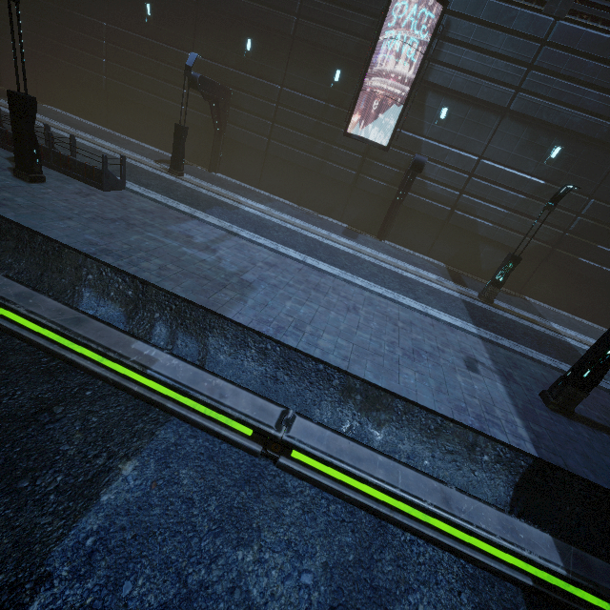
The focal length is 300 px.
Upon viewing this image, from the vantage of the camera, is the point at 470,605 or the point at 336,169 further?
the point at 336,169

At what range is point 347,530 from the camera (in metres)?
5.04

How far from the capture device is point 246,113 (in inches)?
742

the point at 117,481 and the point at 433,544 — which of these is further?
the point at 433,544

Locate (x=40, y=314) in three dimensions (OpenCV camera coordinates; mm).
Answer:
(-5118, 175, 5902)

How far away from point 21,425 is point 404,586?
6.44m

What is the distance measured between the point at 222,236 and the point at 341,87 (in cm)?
1245

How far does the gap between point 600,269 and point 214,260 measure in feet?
68.5

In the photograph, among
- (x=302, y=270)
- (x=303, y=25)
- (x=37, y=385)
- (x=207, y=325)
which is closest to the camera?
(x=37, y=385)

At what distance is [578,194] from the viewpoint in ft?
52.9

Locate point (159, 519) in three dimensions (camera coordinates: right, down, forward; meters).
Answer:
(-2.08, 3.07, 4.36)

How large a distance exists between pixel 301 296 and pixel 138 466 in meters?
5.77

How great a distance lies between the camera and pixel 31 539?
378 cm

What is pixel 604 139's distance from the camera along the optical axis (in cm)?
1496

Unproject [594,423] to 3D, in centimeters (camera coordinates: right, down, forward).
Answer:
(791, 324, 834)

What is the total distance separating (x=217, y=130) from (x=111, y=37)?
8.94 m

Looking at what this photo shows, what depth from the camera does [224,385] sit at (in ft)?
19.2

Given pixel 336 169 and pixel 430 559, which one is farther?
pixel 336 169

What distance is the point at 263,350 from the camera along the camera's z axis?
705cm

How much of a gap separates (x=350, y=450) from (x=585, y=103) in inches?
782

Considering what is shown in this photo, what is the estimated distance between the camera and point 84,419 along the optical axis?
520cm

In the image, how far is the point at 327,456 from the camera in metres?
5.25

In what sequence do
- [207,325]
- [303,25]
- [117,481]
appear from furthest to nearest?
[303,25] → [207,325] → [117,481]
